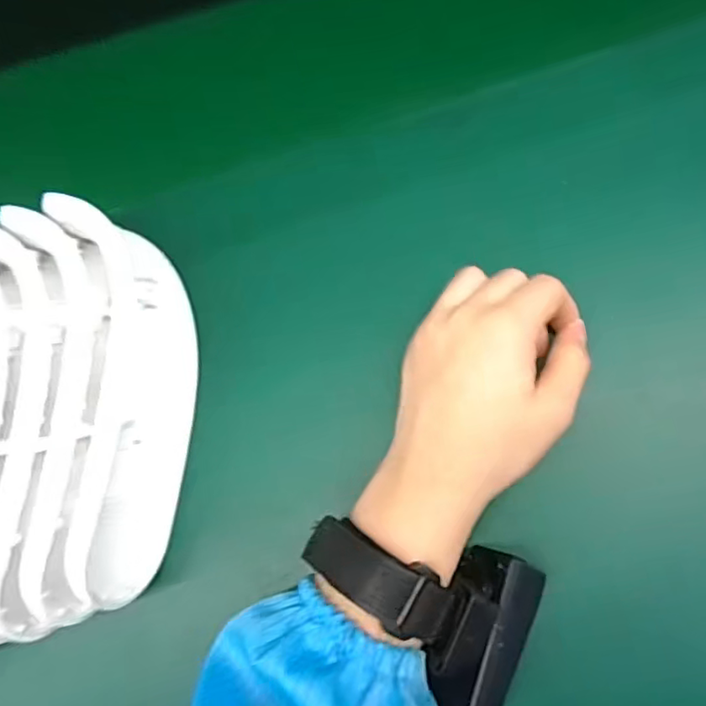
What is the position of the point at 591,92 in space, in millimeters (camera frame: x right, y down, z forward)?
(201, -219, 429)

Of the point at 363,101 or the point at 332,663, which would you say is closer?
the point at 332,663

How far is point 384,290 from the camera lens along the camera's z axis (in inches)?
19.71

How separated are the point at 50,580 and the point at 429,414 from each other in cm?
17.1

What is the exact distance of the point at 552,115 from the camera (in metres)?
0.451

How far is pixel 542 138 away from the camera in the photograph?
1.510 feet

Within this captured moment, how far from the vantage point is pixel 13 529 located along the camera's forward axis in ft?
0.910

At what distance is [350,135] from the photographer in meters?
0.490

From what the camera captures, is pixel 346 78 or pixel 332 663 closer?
pixel 332 663

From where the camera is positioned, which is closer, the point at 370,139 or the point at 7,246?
the point at 7,246

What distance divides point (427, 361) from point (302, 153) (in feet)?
0.958

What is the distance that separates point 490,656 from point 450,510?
0.197 ft

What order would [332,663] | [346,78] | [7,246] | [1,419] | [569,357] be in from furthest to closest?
1. [346,78]
2. [7,246]
3. [1,419]
4. [569,357]
5. [332,663]

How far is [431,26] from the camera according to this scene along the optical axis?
0.459m

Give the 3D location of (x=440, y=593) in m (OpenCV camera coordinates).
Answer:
(0.039, 0.097, 0.233)

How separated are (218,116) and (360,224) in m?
0.140

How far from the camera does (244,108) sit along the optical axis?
0.467 m

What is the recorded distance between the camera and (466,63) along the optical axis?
0.464 meters

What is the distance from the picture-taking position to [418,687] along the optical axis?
225 mm

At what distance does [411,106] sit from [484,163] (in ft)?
0.267

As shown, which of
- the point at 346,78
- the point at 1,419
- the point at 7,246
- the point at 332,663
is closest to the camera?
the point at 332,663

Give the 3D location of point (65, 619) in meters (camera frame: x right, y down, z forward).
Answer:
(-0.122, 0.116, 0.287)
